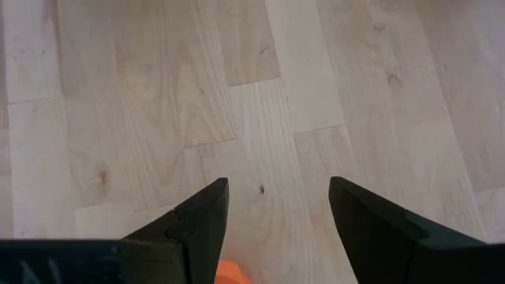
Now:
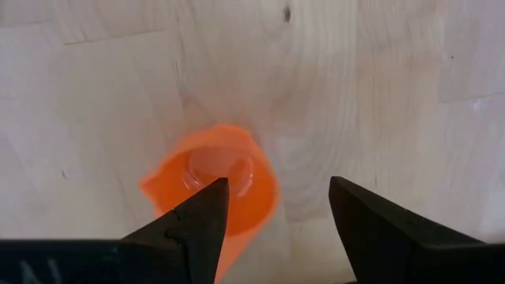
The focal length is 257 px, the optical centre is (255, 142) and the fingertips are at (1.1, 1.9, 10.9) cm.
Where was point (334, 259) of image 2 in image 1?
out of view
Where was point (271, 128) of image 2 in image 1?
[258, 263]
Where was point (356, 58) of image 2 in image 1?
[309, 213]
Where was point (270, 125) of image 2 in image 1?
[256, 261]
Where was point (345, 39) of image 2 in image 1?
[300, 202]
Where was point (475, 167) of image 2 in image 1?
out of view
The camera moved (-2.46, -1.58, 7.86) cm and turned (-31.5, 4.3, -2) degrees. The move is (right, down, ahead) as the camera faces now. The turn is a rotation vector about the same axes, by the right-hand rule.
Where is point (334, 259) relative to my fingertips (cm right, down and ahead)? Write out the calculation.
Same point in image 1: out of view, so can't triangulate
Depth by eye ≈ 18.7 cm
Right of the camera = (x - centre x) * depth / focal length = (334 - 255) * 18.7 / 257 = 5.7 cm
Down from the camera = (y - centre y) * depth / focal length = (259 - 142) * 18.7 / 257 = 8.5 cm
From the fingertips = (right, down, depth) - fingertips = (5.7, 8.5, 18.7) - (1.1, 1.9, 10.9) = (4.6, 6.6, 7.8) cm
Is that point where the fingertips would close? no
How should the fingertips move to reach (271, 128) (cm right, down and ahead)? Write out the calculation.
Same point in image 1: (258, 263)
Lens distortion: small
With the camera's turn undone = (258, 263) rotated by (31.5, -4.3, 2) degrees = (237, 113)
Parallax in x = 237 - 271 = -34 px
Pixels from centre = 237 - 255 = -18 px
Depth = (focal length * move right - pixels from centre * move ahead) / parallax = (257 * (-2.46) - (-18) * 7.86) / (-34) = (-632.22 - (-141.48)) / (-34) = -490.74 / (-34) = 14.4 cm
Right of the camera = (x - centre x) * depth / focal length = (271 - 255) * 14.4 / 257 = 0.9 cm
Down from the camera = (y - centre y) * depth / focal length = (128 - 142) * 14.4 / 257 = -0.8 cm
From the fingertips = (right, down, depth) - fingertips = (0.9, -0.8, 14.4) - (1.1, 1.9, 10.9) = (-0.2, -2.7, 3.5) cm
Is that point where the fingertips would close? no
